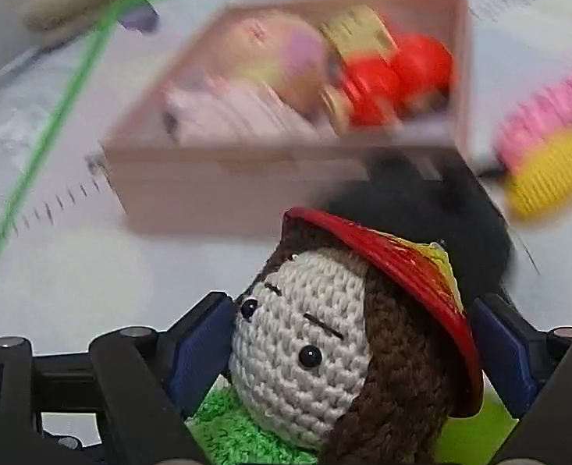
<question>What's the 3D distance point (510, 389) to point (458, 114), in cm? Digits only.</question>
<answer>18.8</answer>
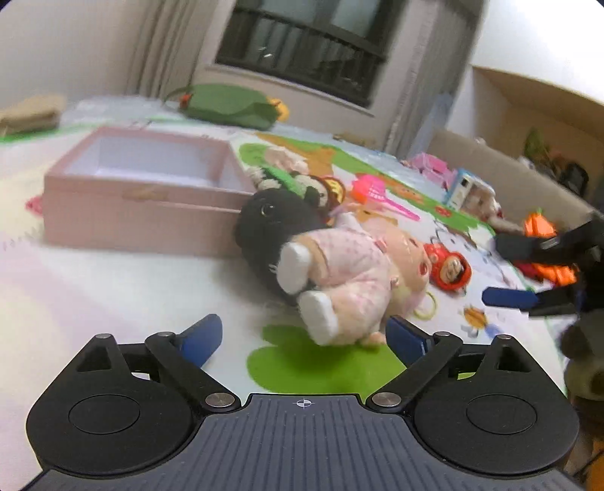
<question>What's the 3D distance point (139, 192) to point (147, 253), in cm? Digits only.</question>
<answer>5.5</answer>
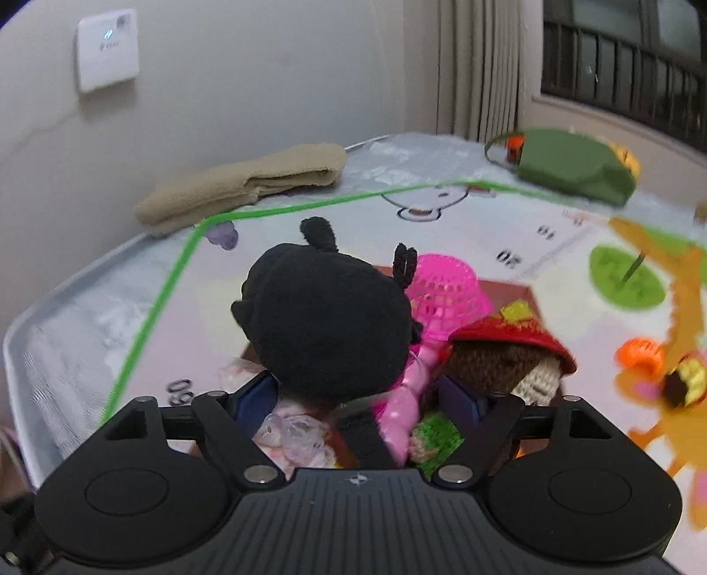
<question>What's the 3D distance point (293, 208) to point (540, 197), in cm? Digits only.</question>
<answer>49.4</answer>
